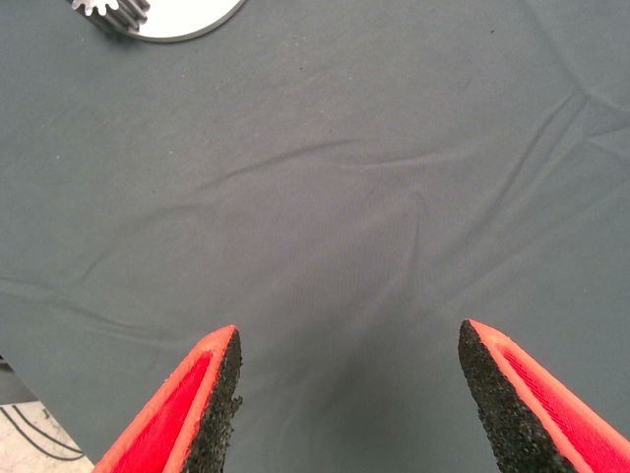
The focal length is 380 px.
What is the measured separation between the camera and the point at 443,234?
26.4 cm

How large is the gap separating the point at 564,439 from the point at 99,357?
29.4 cm

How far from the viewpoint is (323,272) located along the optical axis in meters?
0.266

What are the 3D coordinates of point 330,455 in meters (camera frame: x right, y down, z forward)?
(0.010, 0.158, 0.282)

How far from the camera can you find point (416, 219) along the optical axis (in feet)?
0.862

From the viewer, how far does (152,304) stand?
0.267 m

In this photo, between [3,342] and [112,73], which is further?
[3,342]

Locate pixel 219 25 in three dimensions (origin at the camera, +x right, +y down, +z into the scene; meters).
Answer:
(-0.064, -0.142, 0.244)

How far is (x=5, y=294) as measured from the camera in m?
0.264

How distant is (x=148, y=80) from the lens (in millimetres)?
249

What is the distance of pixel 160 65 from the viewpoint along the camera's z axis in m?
0.248

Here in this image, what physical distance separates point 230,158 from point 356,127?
0.286 ft

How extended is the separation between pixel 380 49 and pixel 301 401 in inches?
9.87

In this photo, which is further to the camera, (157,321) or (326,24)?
(157,321)

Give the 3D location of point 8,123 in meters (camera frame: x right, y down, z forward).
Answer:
(-0.207, -0.080, 0.251)

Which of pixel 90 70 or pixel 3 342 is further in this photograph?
pixel 3 342

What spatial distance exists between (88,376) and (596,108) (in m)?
0.404

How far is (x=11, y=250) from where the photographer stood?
261 mm

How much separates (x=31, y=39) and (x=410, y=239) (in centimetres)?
28.4

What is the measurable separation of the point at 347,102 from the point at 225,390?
0.218 metres

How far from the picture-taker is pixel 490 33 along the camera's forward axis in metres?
0.249
